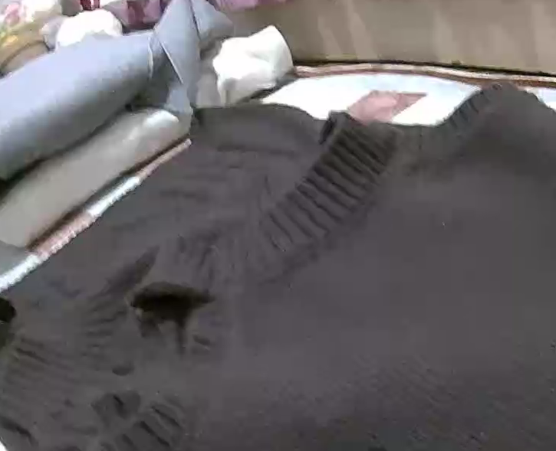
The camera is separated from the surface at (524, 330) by 178 mm.
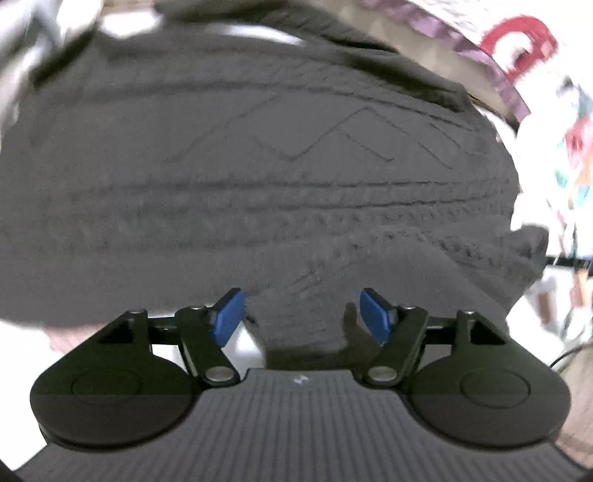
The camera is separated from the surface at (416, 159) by 290 mm.
